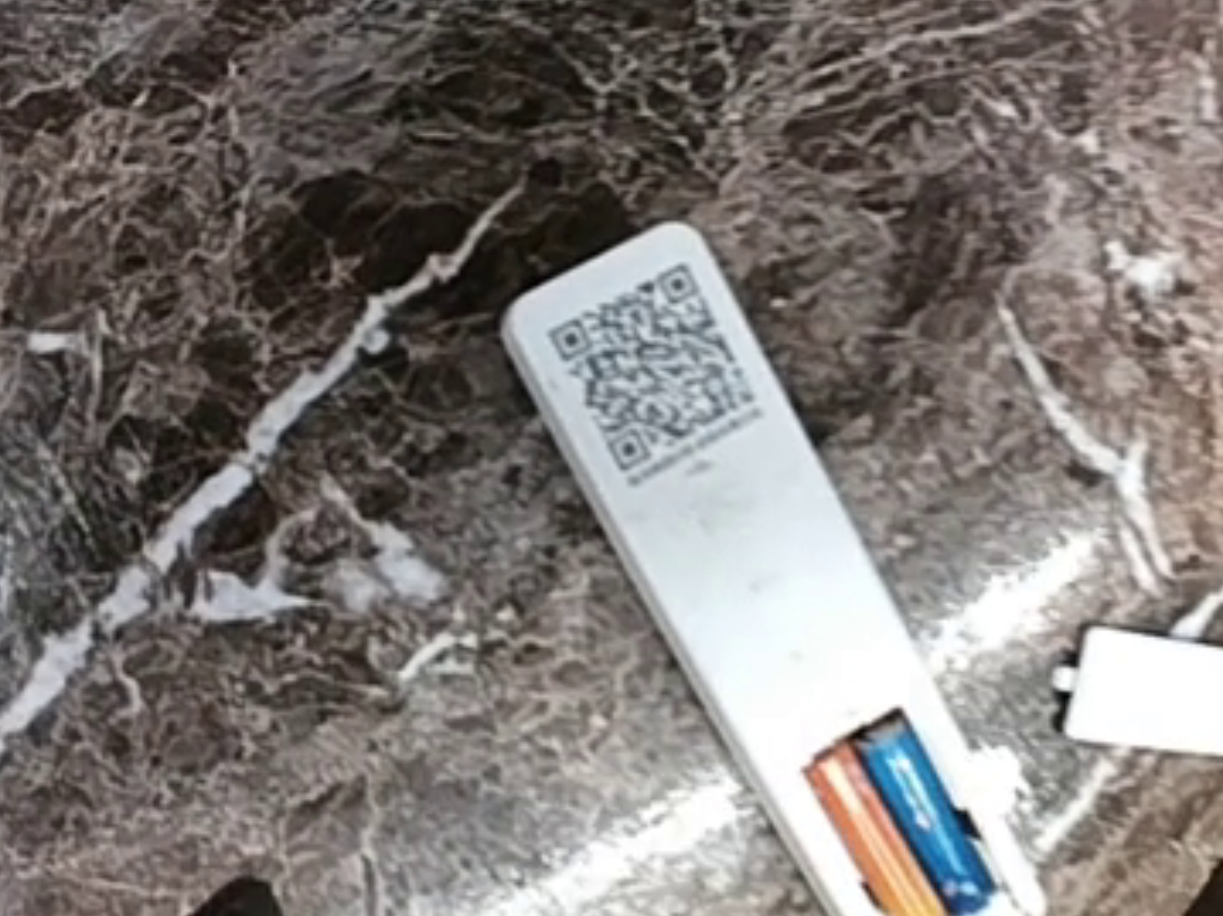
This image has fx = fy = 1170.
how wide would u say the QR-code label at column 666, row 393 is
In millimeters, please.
Just about 25 millimeters.
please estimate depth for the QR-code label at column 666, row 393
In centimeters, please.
Its depth is about 18.7 centimeters.
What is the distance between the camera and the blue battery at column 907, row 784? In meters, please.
The depth is 0.195 meters.
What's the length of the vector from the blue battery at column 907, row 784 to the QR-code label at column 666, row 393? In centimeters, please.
About 8.2 centimeters.
